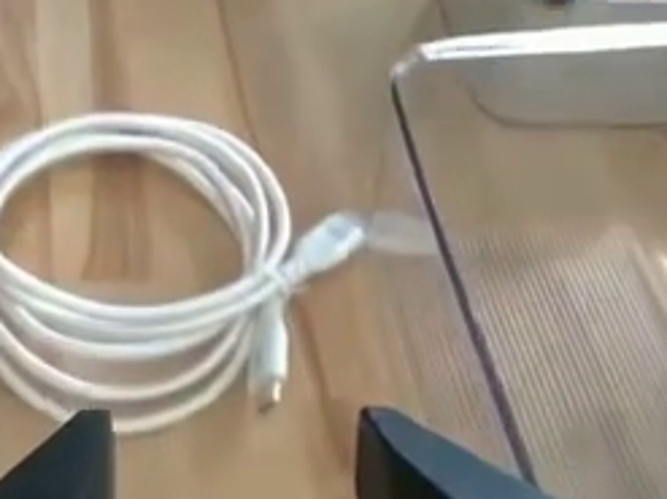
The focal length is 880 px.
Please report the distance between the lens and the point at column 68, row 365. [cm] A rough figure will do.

The depth is 33 centimetres.

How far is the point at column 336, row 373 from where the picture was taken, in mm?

360 millimetres from the camera.

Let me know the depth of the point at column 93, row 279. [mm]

It's roughly 363 millimetres from the lens.

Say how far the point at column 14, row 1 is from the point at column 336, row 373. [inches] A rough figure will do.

Straight line: 10 inches.

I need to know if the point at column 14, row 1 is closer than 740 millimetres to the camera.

Yes

